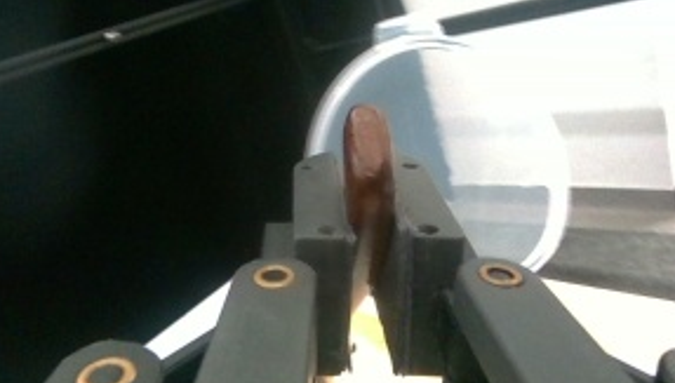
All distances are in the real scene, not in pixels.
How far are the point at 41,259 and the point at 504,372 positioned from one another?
1250 millimetres

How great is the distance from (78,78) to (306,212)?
1219 millimetres

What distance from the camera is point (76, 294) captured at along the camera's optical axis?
3.817ft

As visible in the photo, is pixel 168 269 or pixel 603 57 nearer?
pixel 168 269

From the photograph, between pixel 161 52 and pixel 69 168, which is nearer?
pixel 69 168

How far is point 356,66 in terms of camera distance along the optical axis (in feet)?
0.997

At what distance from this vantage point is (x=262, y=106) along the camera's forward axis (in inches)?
59.65

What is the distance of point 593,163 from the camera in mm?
1752

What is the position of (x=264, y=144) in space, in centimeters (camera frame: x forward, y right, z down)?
(152.9, -22.2, -14.3)

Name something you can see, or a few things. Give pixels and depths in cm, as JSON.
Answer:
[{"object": "spoon", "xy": [368, 168], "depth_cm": 8.8}]

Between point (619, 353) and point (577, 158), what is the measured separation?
1488mm

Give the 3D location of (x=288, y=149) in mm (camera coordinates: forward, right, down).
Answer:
(1604, -158, -135)

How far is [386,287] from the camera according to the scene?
8.9 cm

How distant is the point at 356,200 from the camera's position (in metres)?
0.089

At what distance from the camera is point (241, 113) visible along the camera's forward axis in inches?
57.49

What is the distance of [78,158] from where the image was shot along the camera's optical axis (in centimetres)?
114.2

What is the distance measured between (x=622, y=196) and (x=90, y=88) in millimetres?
1656
